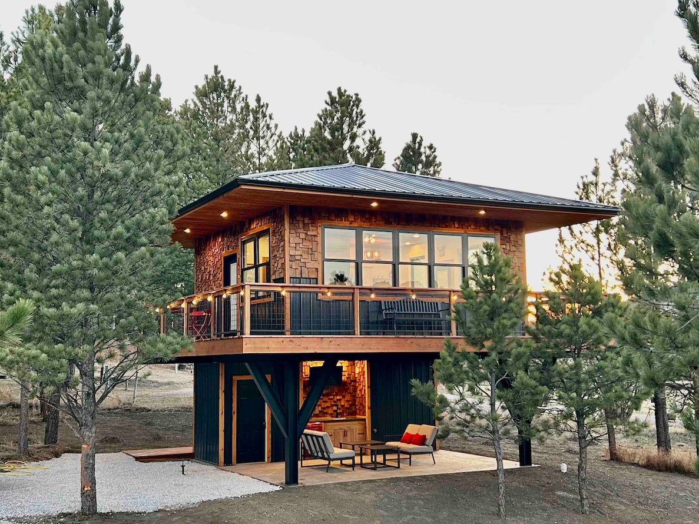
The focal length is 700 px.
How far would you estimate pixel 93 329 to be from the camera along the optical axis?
997cm

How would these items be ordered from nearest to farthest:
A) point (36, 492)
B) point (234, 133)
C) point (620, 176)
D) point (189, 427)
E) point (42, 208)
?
point (42, 208)
point (36, 492)
point (620, 176)
point (189, 427)
point (234, 133)

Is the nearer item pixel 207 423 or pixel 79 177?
pixel 79 177

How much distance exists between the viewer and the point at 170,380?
3498cm

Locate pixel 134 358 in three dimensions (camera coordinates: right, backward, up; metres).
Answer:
(-3.18, -10.32, -1.42)

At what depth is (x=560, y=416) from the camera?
1116cm

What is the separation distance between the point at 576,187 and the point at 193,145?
44.4 ft

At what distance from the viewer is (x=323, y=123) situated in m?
27.8

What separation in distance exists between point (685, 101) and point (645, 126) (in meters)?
7.91

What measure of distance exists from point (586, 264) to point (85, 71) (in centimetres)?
1339

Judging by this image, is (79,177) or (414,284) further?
(414,284)

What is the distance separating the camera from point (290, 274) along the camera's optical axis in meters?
12.9

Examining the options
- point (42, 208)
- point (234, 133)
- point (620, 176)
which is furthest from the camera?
point (234, 133)

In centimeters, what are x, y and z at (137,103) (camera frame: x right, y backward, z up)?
(-335, -1103, 251)

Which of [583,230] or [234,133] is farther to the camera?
[234,133]

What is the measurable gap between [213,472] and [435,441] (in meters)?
5.51

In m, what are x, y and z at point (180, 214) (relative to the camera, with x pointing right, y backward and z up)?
(-3.48, -14.36, 0.98)

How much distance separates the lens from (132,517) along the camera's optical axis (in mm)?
10020

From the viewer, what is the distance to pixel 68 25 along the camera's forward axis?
36.2 feet

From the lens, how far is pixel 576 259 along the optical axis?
735 inches

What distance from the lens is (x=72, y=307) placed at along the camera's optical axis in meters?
9.56

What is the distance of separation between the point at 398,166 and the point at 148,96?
20939 mm

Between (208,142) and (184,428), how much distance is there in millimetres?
10688
